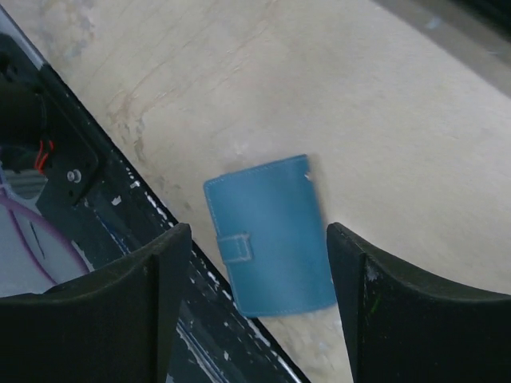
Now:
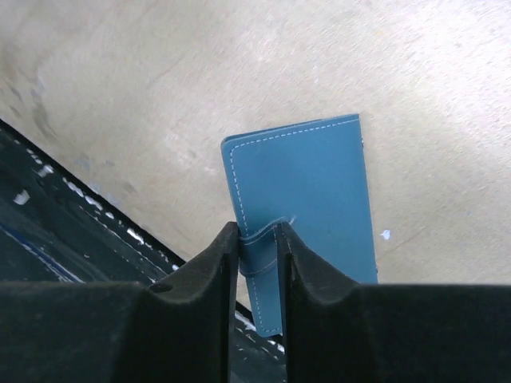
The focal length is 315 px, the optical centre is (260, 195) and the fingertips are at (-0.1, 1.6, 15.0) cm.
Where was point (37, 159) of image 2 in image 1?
[131, 175]
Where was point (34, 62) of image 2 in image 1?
[142, 109]
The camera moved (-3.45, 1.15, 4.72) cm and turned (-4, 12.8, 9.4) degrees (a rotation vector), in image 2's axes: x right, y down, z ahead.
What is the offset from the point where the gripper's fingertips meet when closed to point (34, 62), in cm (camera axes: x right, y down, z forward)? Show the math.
In image 1: (142, 109)
Lens distortion: small
Corrected for the turn = (142, 109) rotated by (4, -12.8, -9.4) degrees = (32, 102)
Disparity in y = 102 − 62 = 40 px
Pixels from centre = 102 − 195 = -93 px
Depth = (focal length × move down − pixels from centre × move ahead) / disparity = (315 × 1.15 − (-93) × 4.72) / 40 = (362.25 − (-438.96)) / 40 = 801.21 / 40 = 20.0 cm
Right of the camera ≈ -14.6 cm
Down from the camera ≈ -8.6 cm
From the fingertips = (right, down, depth) − fingertips = (-14.6, -8.6, 20.0) − (-0.1, 1.6, 15.0) = (-14.5, -10.2, 5.0) cm
If I closed now, would that point be between the fingertips? no
